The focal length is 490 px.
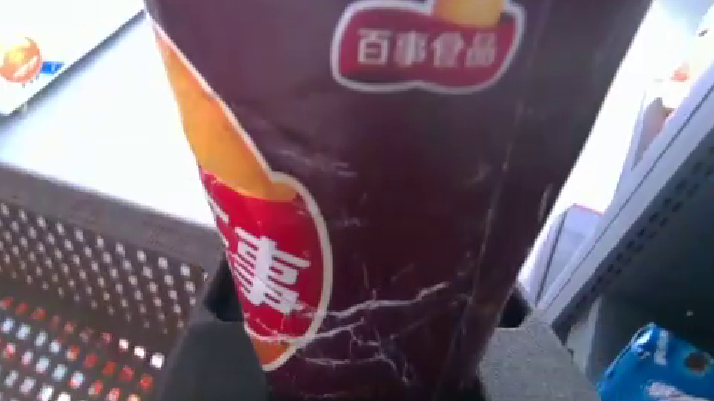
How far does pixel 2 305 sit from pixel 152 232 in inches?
4.91

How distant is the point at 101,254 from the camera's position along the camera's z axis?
0.713 ft

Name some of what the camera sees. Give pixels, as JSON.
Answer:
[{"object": "chips can", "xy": [354, 153]}]

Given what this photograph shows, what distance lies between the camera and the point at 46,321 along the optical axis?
0.251 metres

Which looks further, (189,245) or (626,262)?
(626,262)

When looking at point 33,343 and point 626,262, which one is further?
point 626,262

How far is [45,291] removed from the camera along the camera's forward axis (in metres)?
0.252

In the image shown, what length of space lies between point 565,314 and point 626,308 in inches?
3.75

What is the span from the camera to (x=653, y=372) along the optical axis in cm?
46.3

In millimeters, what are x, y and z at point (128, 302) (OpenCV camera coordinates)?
(-112, 50, 233)

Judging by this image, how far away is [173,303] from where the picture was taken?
0.223m

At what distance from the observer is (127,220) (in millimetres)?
213

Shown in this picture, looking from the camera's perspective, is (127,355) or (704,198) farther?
(704,198)

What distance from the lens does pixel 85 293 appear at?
0.241 m

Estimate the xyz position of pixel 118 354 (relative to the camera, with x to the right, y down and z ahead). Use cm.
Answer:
(-12.3, 8.0, 24.4)

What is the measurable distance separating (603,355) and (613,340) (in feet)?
0.085

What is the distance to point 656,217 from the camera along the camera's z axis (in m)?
0.528

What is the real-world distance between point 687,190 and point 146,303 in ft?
1.624
